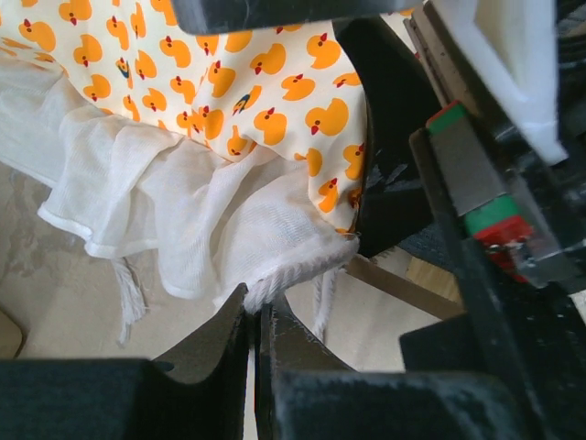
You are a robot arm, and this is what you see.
Q1. am i right that the spot at (220, 346) is further from camera than the spot at (328, 51)
Return JSON.
A1. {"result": false}

Q2. Estimate depth: the spot at (83, 389). Give it in m. Return JSON.
A2. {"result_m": 0.031}

Q3. hey which is further back, the spot at (407, 128) or the spot at (124, 29)
Return JSON.
A3. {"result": "spot at (124, 29)"}

Q4. the depth at the spot at (403, 179)? Give it in m. Return JSON.
A4. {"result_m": 0.165}

Q5. Depth of the spot at (374, 146) from the viewer? Give it in m. Return JSON.
A5. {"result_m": 0.152}

